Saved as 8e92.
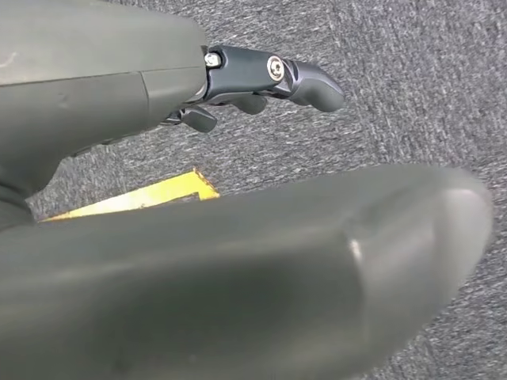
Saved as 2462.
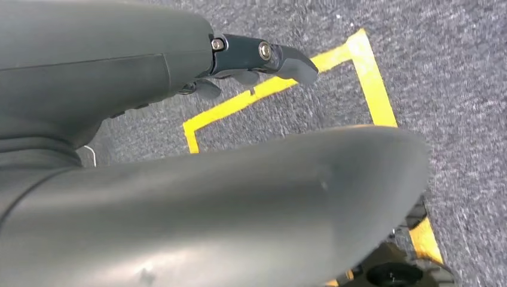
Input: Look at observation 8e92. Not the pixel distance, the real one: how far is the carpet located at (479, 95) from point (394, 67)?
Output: Somewhere around 10.1 centimeters.
